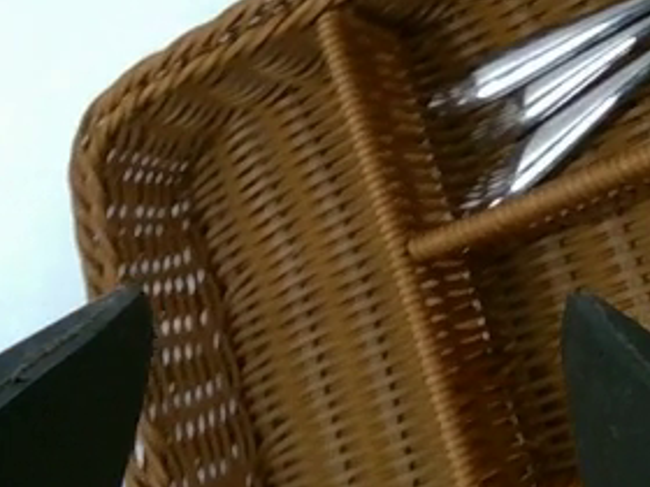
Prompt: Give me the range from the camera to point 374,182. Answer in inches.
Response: 11.3 inches

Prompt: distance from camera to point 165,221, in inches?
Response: 14.7 inches

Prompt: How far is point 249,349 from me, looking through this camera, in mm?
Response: 373 millimetres

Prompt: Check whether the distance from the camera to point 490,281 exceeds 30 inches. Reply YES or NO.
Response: NO

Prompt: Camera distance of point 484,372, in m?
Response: 0.300 metres

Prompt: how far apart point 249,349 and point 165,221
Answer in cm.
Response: 6.2 centimetres

